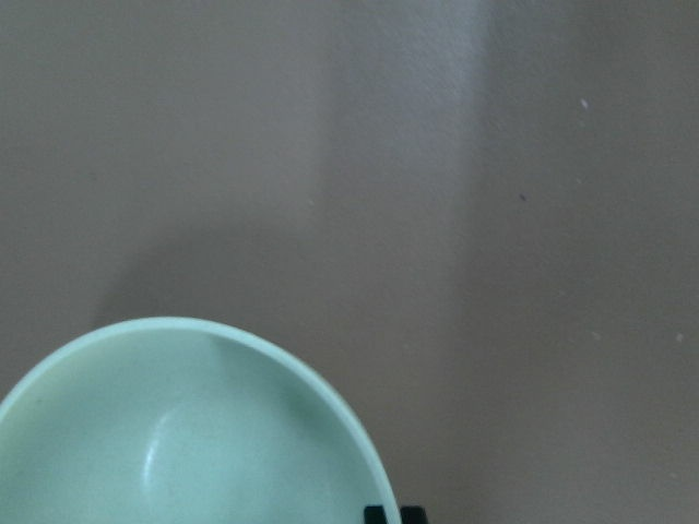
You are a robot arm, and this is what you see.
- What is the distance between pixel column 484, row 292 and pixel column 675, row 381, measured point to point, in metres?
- Looks like 0.086 m.
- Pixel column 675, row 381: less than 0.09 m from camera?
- no
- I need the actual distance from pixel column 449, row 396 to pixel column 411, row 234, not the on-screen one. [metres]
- It comes to 0.073 m.
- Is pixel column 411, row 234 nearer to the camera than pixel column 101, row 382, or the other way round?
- Pixel column 101, row 382, it seems.
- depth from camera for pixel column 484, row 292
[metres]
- Pixel column 484, row 292 sits about 0.221 m away.
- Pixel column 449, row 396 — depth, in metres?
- 0.221 m.
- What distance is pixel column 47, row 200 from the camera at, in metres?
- Its depth is about 0.247 m.
